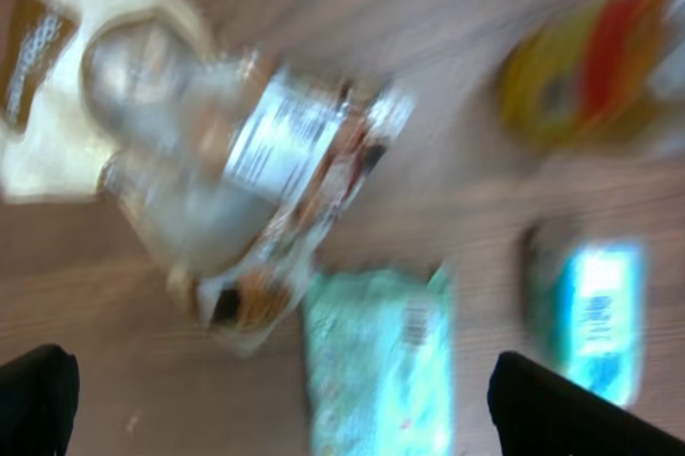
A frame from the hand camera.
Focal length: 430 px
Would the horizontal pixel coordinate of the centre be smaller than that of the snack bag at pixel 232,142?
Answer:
no
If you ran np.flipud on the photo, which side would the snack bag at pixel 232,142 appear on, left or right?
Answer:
left
